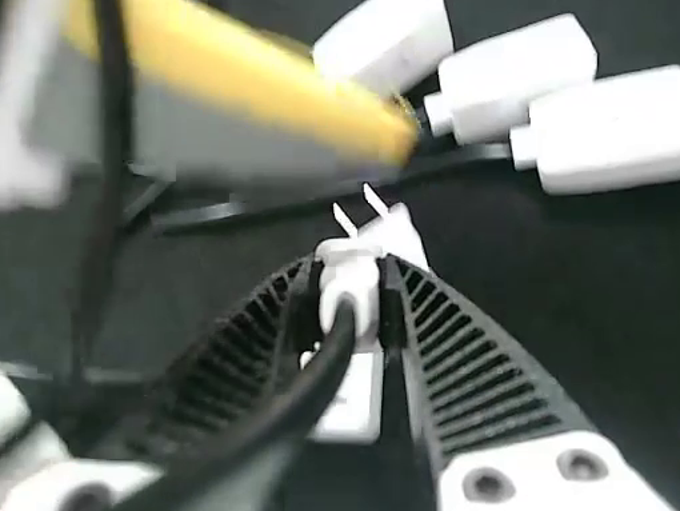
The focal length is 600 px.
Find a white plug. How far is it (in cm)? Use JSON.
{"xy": [490, 82], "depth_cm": 19.6}
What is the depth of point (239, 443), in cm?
7.8
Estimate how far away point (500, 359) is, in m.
0.10
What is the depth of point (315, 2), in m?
0.26
